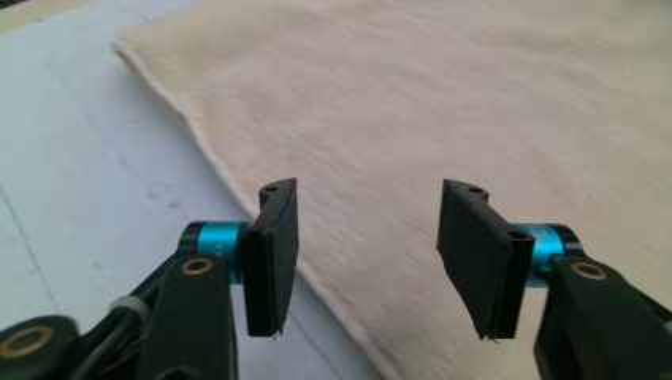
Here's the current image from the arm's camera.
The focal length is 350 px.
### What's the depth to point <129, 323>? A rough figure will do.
62 millimetres

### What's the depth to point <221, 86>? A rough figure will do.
214 millimetres

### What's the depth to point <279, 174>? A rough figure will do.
178 millimetres

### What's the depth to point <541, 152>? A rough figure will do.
187 millimetres

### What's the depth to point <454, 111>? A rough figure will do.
203 millimetres

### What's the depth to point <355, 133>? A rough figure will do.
193 millimetres

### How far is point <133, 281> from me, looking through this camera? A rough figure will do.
148 millimetres

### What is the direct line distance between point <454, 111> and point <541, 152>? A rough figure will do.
52 millimetres

